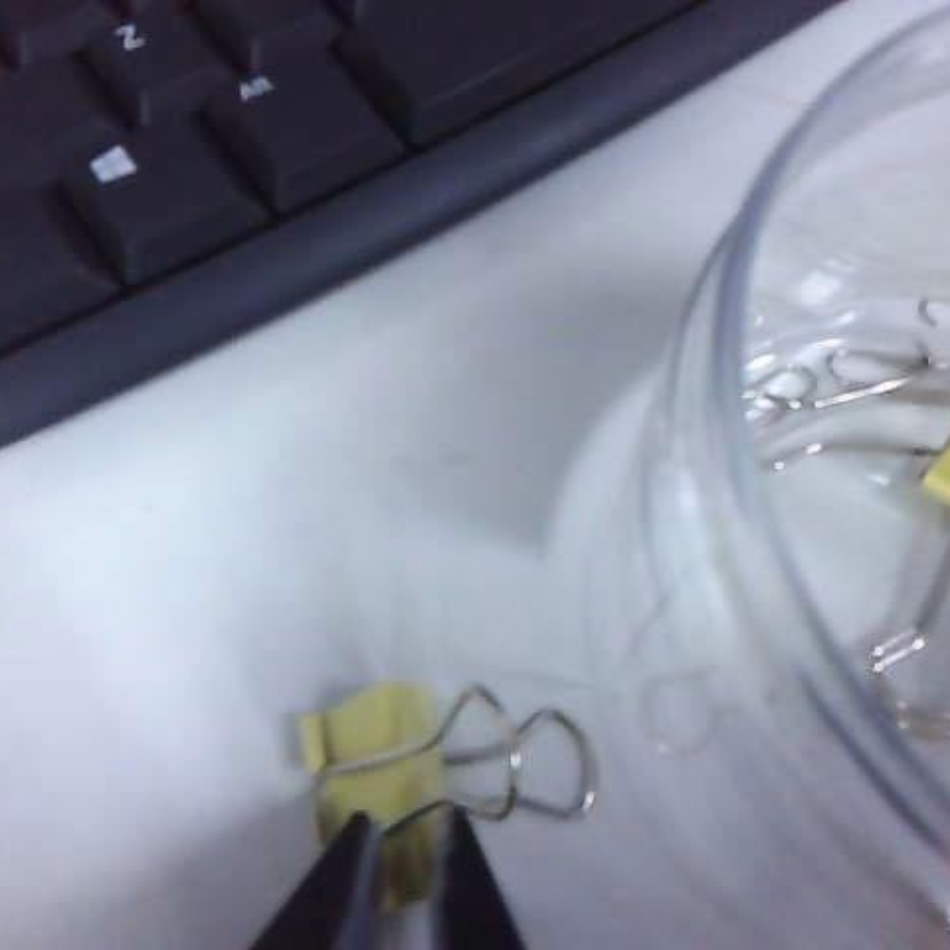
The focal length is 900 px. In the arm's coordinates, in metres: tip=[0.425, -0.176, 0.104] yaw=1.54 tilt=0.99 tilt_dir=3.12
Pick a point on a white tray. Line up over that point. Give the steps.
White tray: at (149, 654)
Where the gripper would land: (427, 855)
Error right in the picture ≈ -0.039 m
Error up in the picture ≈ 0.025 m
Picture right, in the arm's axes = (cos(yaw), sin(yaw)) = (cos(1.54), sin(1.54)) = (0.031, 1.000)
Picture up, in the arm's axes = (-sin(yaw), cos(yaw)) = (-1.000, 0.031)
Move = error right × picture right + error up × picture up = -0.039 × (0.031, 1.000) + 0.025 × (-1.000, 0.031) = (-0.026, -0.038) m
New position = tip + move = (0.425, -0.176) + (-0.026, -0.038) = (0.399, -0.214) m
Distance to move = √((-0.026)² + (-0.038)²) = 0.046 m
Lined up already (within 0.02 m)? 0.046 ≥ 0.02, so no
